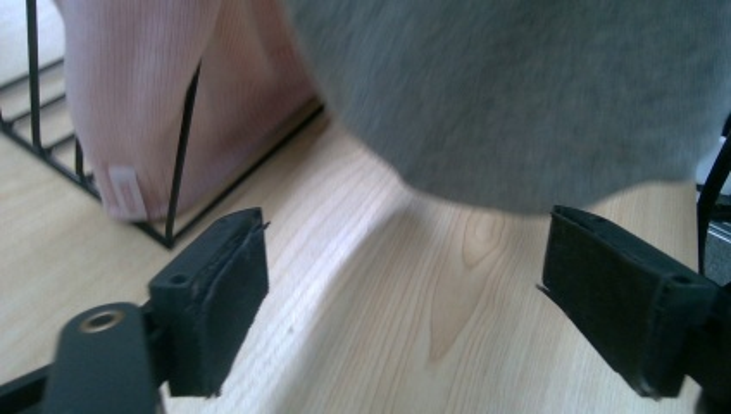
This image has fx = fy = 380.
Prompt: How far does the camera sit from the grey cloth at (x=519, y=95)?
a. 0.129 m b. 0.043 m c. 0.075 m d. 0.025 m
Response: a

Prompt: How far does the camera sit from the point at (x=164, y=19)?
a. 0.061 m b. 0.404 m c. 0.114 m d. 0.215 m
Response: c

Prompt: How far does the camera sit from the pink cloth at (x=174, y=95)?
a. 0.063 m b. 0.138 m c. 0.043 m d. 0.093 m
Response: b

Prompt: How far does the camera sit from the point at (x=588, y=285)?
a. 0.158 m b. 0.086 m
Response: b

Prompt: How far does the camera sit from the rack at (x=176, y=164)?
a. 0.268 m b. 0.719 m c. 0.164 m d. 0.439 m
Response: c

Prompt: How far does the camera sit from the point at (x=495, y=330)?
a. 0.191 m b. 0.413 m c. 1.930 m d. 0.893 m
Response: a

